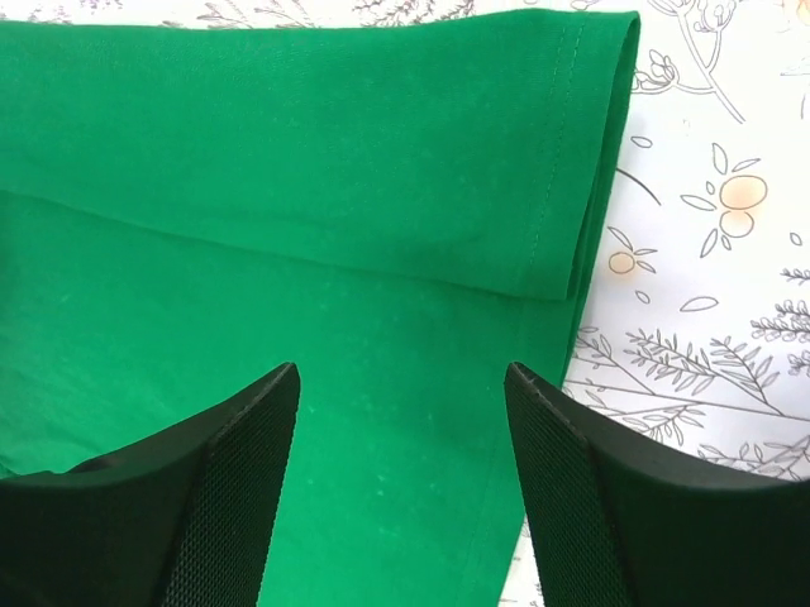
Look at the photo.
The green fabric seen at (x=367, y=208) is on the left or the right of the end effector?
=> left
